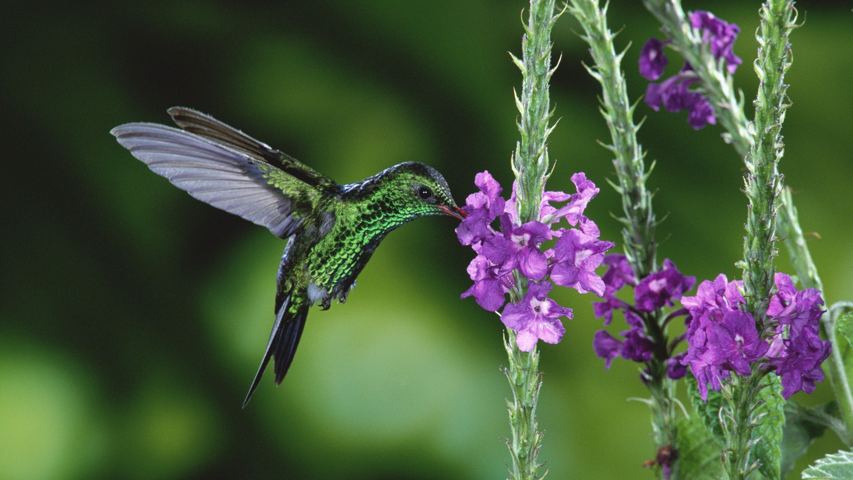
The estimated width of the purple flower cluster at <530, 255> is 3.3 cm.
